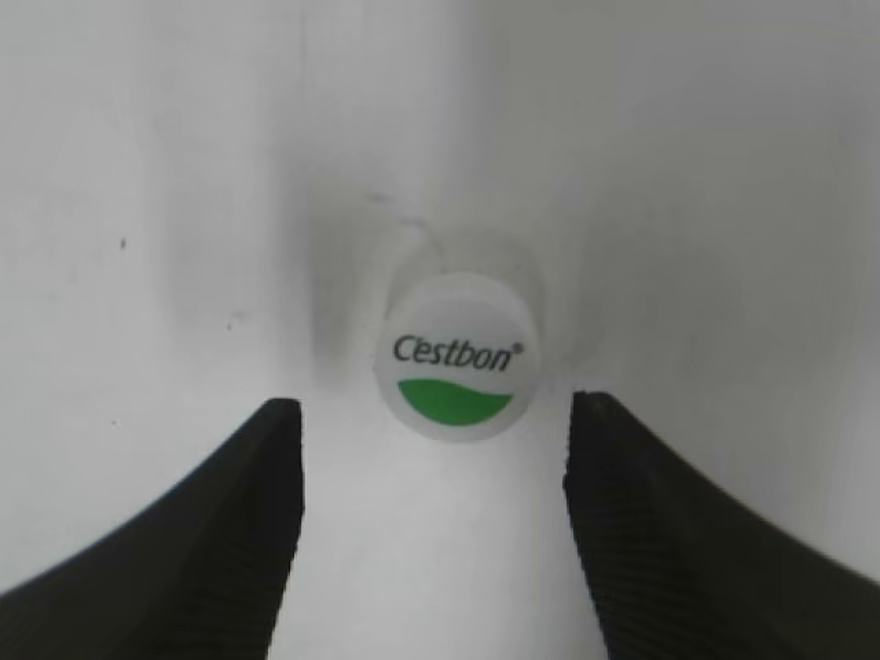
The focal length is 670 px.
Question: Find the offset of the cap at [457, 351] from the fingertip point, expressed in the gripper frame. (Unit: inches)
Answer: 0.1 in to the right, 1.1 in up, 0.6 in back

